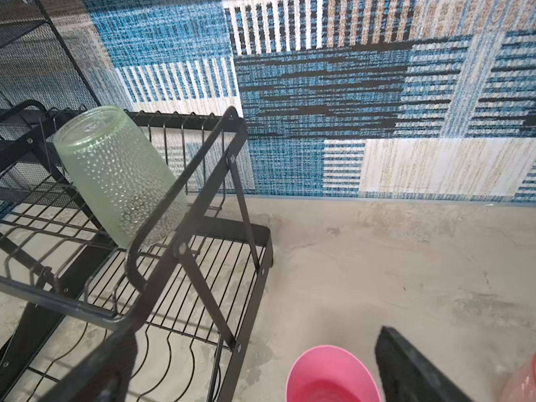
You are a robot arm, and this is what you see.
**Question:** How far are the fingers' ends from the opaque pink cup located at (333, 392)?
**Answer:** About 28.7 centimetres

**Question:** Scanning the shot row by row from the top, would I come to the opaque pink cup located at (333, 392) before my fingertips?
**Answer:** No

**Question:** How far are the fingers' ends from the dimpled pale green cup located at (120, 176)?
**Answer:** About 16.1 centimetres

